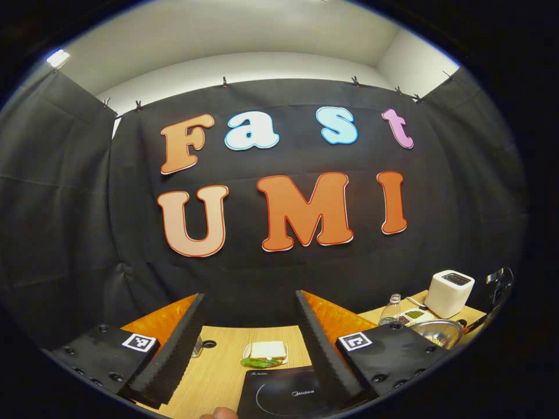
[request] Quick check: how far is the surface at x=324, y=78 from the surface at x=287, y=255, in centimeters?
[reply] 117.4 centimeters
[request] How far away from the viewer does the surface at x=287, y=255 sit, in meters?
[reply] 0.678 meters
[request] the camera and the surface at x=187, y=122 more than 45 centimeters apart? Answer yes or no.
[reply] Yes
